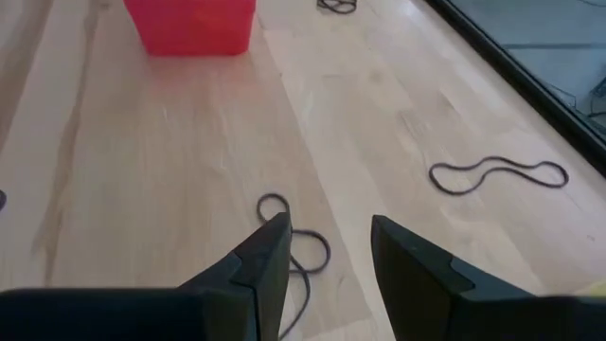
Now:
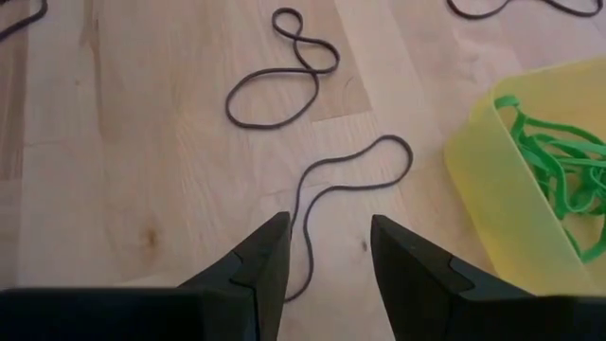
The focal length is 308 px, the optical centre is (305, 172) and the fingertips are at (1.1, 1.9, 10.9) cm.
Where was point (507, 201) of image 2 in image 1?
out of view
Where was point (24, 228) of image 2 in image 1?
out of view
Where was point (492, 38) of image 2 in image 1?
[480, 217]
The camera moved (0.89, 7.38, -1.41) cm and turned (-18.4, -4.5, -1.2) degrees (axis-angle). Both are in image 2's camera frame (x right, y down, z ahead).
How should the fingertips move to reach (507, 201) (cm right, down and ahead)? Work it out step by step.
In image 1: out of view, so can't triangulate
Depth by eye: about 16.7 cm
Right of the camera = (x - centre x) * depth / focal length = (507 - 305) * 16.7 / 308 = 11.0 cm
Down from the camera = (y - centre y) * depth / focal length = (201 - 172) * 16.7 / 308 = 1.6 cm
From the fingertips = (right, down, depth) - fingertips = (11.0, 1.6, 16.7) - (1.1, 1.9, 10.9) = (9.9, -0.3, 5.8) cm
Would the fingertips close on that exact spot? no
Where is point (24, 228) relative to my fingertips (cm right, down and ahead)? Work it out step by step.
In image 1: out of view, so can't triangulate
Depth by eye: about 18.0 cm
Right of the camera: about -16.7 cm
Down from the camera: about 3.3 cm
From the fingertips = (right, down, depth) - fingertips = (-16.7, 3.3, 18.0) - (1.1, 1.9, 10.9) = (-17.8, 1.4, 7.1) cm
Would the fingertips close on that exact spot? no
